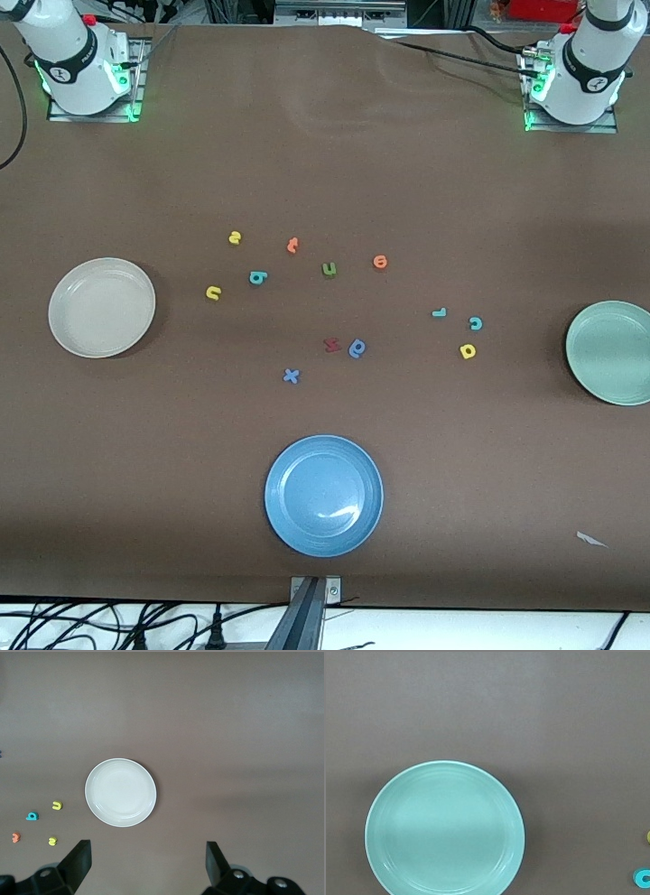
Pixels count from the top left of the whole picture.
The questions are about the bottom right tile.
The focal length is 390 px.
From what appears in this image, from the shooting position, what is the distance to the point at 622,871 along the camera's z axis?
1.737 ft

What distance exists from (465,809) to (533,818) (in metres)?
0.088

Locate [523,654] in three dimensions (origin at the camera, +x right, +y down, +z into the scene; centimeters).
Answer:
(4.2, -14.6, 48.1)

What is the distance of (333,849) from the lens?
0.496 m

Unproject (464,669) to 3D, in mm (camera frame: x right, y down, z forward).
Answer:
(-30, -129, 478)

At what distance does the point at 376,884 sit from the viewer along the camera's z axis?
50.7 cm

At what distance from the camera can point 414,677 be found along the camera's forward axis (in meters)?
0.474

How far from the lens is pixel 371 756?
483 millimetres

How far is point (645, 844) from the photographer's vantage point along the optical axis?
52.6cm

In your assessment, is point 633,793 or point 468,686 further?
point 633,793

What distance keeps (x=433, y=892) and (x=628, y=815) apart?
0.267m

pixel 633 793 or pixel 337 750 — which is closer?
pixel 337 750

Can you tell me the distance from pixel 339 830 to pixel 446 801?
147 millimetres

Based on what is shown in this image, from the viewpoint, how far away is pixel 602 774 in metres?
0.510

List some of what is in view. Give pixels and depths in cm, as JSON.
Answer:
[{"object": "green plate", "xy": [444, 837], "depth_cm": 50.2}]

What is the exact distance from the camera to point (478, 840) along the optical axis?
0.505 metres

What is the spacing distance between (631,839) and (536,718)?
197 millimetres
